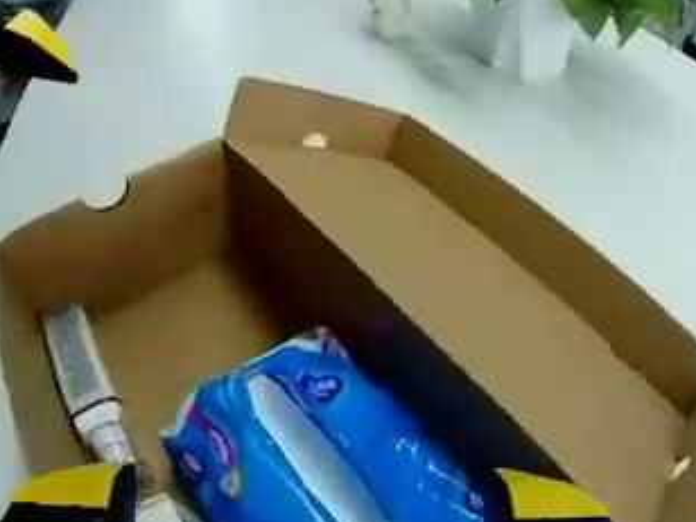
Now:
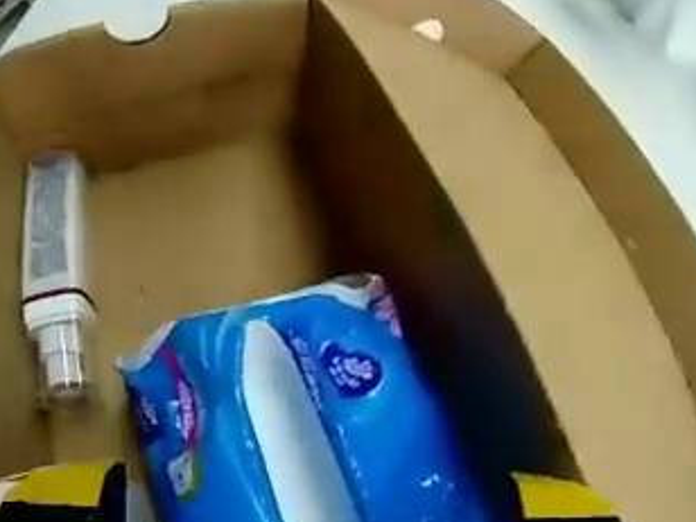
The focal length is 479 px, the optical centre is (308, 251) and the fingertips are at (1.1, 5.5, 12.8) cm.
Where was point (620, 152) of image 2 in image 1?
[482, 182]
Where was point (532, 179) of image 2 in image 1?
[421, 228]
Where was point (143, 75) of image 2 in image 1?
[119, 229]
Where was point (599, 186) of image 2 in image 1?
[473, 211]
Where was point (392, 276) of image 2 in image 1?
[333, 324]
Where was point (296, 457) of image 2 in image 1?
[303, 448]
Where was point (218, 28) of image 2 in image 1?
[165, 183]
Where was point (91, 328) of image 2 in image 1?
[128, 423]
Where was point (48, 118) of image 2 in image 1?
[52, 279]
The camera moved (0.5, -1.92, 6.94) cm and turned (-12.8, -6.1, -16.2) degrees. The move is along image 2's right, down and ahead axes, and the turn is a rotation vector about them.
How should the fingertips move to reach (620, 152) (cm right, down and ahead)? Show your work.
In image 1: (482, 182)
Lens distortion: too large to triangulate
Depth ≈ 20.8 cm
Right of the camera ≈ 16.3 cm
Down from the camera ≈ -5.2 cm
Offset = (right, down, depth) - fingertips = (16.3, -5.2, 20.8) - (1.1, 5.5, 12.8) = (15.2, -10.7, 8.0) cm
Between the fingers? no
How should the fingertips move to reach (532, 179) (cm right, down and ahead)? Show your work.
In image 1: (421, 228)
Lens distortion: too large to triangulate
Depth ≈ 18.1 cm
Right of the camera ≈ 9.2 cm
Down from the camera ≈ -3.0 cm
Offset = (right, down, depth) - fingertips = (9.2, -3.0, 18.1) - (1.1, 5.5, 12.8) = (8.1, -8.5, 5.3) cm
Between the fingers? no
